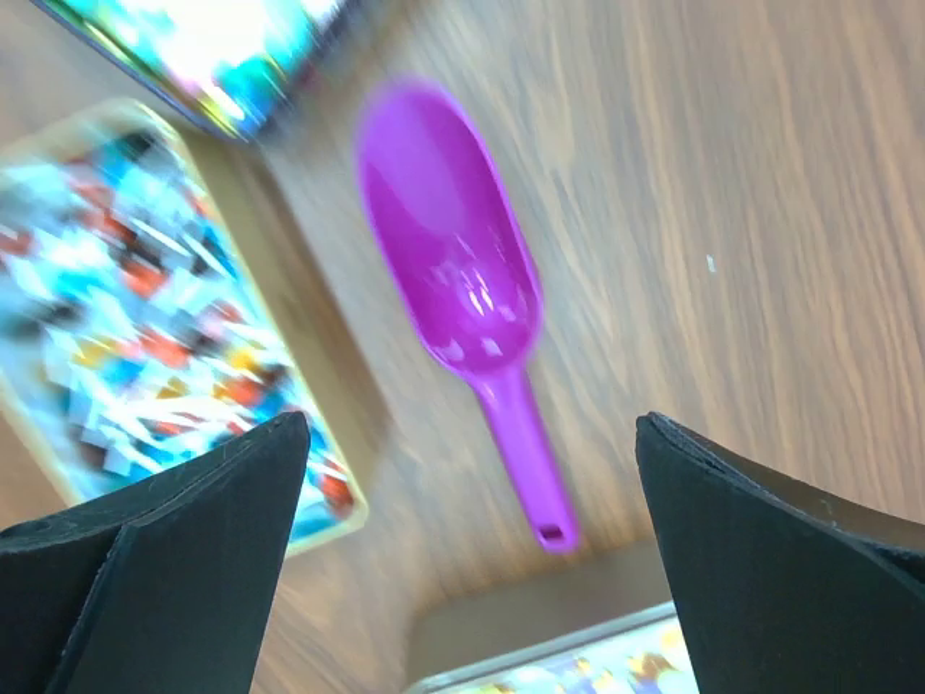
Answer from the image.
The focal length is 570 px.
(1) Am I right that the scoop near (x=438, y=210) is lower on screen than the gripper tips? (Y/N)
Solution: N.
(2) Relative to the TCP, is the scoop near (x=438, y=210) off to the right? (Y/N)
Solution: N.
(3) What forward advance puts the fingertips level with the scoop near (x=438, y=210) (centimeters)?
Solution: 12.2
